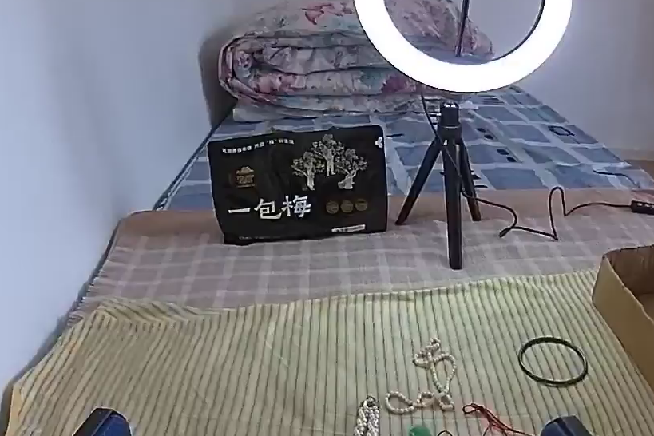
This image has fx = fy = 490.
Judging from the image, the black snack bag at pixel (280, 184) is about 23 centimeters long.
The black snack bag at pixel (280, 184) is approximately 14 centimeters in width.
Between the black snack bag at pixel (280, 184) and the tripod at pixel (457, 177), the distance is 23 centimeters.
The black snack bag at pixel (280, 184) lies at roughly 64 centimeters from the camera.
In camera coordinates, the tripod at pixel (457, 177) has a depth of 59 centimeters.
